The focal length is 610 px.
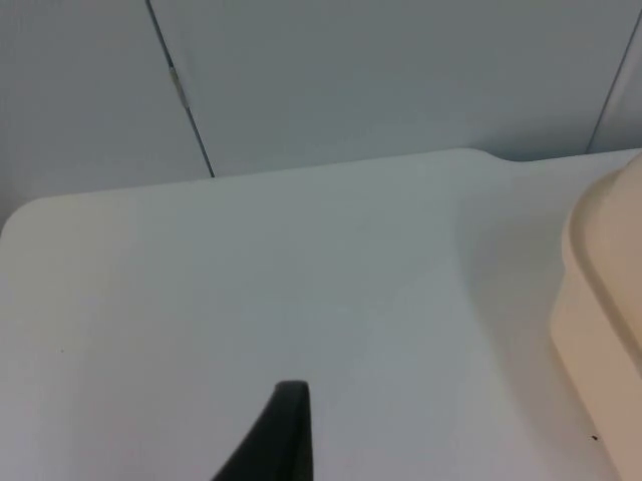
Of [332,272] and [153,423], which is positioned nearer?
[153,423]

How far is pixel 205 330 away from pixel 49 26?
0.273 metres

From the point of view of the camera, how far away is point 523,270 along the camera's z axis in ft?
1.833

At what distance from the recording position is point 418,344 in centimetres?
52.4

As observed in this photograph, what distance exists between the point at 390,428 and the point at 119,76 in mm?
366

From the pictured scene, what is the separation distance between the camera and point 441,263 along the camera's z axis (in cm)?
56.9

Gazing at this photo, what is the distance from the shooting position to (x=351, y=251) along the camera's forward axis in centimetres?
58.3

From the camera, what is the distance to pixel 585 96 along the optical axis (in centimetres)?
59.8

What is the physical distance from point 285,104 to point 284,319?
0.645 feet

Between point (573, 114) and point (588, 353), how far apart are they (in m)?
0.282

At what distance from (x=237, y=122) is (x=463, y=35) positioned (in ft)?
0.711

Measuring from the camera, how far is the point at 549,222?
0.586 metres

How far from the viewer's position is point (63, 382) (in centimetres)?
52.8

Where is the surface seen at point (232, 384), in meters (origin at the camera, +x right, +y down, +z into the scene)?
(-0.077, 0.111, 0.515)

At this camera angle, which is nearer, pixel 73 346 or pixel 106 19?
pixel 106 19

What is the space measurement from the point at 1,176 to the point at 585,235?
0.539 meters

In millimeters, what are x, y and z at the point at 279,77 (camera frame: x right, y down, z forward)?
(-40, -152, 540)

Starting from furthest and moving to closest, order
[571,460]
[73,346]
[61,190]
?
1. [61,190]
2. [73,346]
3. [571,460]

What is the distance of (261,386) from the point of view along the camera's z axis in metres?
0.512

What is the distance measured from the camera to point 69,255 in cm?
60.6

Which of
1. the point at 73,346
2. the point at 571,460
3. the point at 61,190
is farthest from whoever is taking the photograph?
the point at 61,190

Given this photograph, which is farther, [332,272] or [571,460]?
[332,272]

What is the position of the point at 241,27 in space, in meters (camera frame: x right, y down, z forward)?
(-0.067, -0.179, 0.493)
